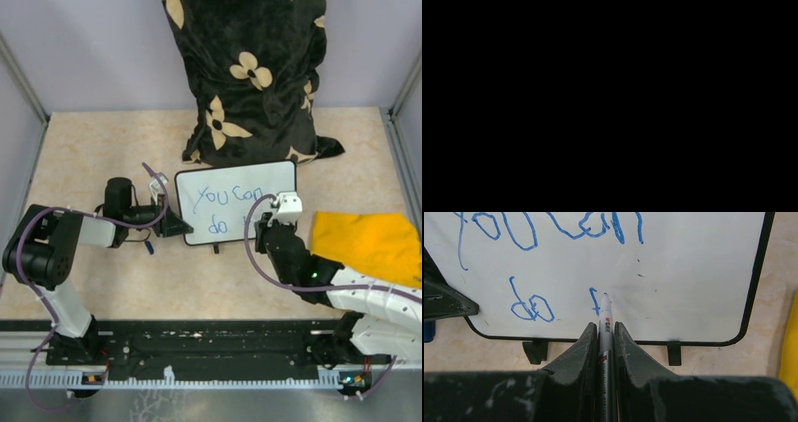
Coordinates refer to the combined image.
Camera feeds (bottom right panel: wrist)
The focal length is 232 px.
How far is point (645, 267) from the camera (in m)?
0.186
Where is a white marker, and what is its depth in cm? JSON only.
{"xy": [605, 318], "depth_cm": 14.5}
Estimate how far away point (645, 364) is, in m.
0.081
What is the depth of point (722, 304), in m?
0.193
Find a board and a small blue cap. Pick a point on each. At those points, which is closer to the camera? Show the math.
Board: pixel (697, 245), depth ≈ 16.9 cm
Small blue cap: pixel (427, 332), depth ≈ 31.3 cm
Depths: 16.9 < 31.3
Closer: board
